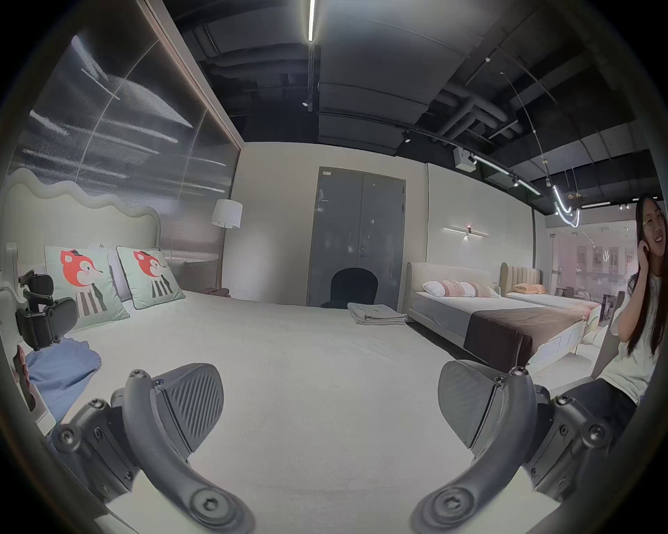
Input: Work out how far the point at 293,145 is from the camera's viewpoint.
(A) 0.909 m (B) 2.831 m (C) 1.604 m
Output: (B) 2.831 m
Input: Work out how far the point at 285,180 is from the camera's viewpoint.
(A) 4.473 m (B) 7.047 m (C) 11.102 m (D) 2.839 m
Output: (D) 2.839 m
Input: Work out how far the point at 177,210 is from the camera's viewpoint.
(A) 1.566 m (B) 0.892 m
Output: (A) 1.566 m
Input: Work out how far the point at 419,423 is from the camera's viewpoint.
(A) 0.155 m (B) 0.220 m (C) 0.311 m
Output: (C) 0.311 m
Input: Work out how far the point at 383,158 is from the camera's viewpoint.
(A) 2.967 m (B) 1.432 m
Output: (A) 2.967 m
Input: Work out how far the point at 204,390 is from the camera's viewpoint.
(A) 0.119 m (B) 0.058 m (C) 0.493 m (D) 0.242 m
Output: (A) 0.119 m
